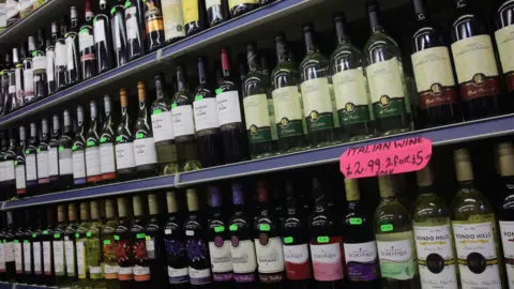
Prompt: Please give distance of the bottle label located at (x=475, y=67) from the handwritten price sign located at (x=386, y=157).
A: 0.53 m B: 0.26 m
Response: B

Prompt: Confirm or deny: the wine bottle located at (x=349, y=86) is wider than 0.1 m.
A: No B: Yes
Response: A

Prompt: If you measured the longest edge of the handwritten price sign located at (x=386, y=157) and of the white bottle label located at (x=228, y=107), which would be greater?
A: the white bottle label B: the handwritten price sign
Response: B

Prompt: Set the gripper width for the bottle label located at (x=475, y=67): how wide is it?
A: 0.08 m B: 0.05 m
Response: A

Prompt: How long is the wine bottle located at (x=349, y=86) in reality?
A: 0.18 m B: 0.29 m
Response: B

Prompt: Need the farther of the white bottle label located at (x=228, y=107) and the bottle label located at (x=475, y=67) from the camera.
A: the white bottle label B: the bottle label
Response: A

